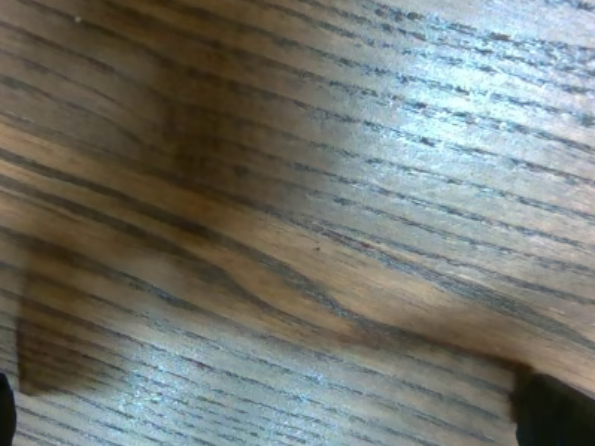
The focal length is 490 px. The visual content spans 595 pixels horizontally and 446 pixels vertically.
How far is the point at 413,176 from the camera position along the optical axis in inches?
3.56

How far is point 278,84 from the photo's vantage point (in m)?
0.086

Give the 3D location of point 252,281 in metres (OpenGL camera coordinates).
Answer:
(-0.009, -0.011, -0.095)

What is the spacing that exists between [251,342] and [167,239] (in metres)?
0.027

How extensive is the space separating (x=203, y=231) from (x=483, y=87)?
0.186 ft

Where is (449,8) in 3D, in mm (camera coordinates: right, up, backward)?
(25, 36, -84)

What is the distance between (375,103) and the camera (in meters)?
0.087

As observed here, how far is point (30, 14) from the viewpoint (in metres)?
0.082

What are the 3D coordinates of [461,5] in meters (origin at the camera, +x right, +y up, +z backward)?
(0.027, 0.037, -0.084)

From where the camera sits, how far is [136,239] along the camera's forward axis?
0.092m

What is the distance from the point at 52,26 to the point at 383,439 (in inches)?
4.09

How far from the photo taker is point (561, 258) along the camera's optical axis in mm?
95

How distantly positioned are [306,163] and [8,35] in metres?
0.058

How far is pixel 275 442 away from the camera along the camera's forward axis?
104mm

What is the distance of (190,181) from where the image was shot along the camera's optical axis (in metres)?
0.090

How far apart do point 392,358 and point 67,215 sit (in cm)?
7.0

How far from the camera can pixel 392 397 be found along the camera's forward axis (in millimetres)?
101
